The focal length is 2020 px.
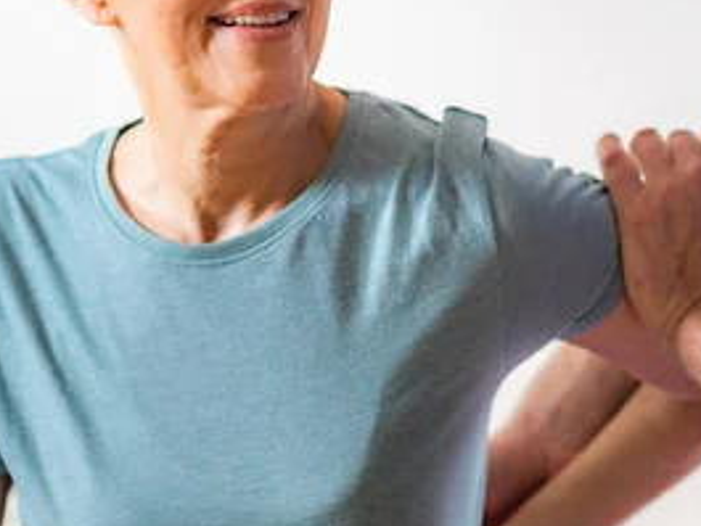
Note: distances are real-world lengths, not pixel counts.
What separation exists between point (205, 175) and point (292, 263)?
10 cm

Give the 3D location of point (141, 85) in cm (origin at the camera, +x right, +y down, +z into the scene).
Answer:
(-16, -14, 158)

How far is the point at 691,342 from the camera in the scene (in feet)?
5.10

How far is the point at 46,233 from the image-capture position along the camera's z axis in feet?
5.19

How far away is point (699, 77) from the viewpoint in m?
3.20

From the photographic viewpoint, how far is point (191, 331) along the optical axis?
153 cm

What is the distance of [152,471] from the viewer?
1517mm

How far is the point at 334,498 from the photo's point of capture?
58.6 inches

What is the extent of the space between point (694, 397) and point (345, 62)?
148 cm

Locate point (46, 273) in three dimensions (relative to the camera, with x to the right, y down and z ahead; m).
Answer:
(-0.23, 0.01, 1.56)

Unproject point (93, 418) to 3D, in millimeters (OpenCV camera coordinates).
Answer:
(-191, 116, 1538)

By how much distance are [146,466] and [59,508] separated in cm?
8

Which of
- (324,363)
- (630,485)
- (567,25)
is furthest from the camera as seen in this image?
(567,25)

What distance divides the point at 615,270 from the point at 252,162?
0.97 ft

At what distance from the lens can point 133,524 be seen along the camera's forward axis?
1509 mm

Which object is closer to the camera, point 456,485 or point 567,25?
point 456,485

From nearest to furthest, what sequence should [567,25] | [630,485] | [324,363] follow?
1. [324,363]
2. [630,485]
3. [567,25]

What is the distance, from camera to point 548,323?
1.56 m

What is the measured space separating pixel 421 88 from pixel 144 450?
67.1 inches

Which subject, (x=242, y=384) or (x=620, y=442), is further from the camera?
(x=620, y=442)

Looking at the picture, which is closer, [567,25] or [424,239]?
[424,239]

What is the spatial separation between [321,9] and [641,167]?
288 mm

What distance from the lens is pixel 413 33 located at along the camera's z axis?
10.3 ft
